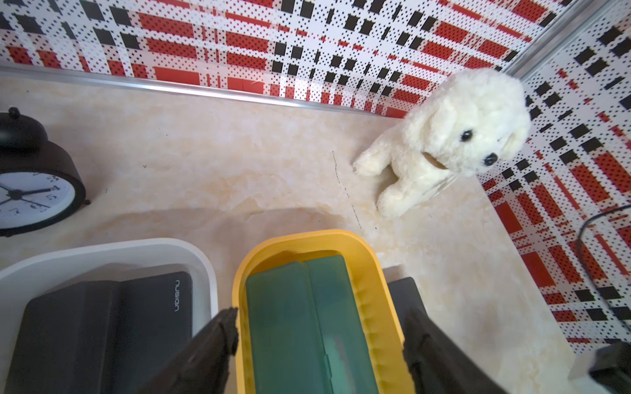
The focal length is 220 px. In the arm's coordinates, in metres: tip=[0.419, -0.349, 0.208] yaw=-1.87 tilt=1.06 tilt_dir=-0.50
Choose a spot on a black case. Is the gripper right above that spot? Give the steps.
Black case: at (113, 327)
Spot straight below the gripper: (267, 332)
Error right in the image: about -0.128 m
Error up in the image: about 0.002 m
Image right, in the arm's axes = (cos(yaw), sin(yaw)) = (cos(-1.87), sin(-1.87)) = (-0.295, -0.956)
Image up, in the arm's axes = (-sin(yaw), cos(yaw)) = (0.956, -0.295)
Move = error right * image right + error up * image up = -0.128 * (-0.295, -0.956) + 0.002 * (0.956, -0.295) = (0.040, 0.122) m
New position = tip + move = (0.419, -0.349) + (0.040, 0.122) = (0.459, -0.227) m
Distance to move = sqrt(0.040^2 + 0.122^2) = 0.128 m
Lined up (within 0.02 m)? 0.128 >= 0.02, so no
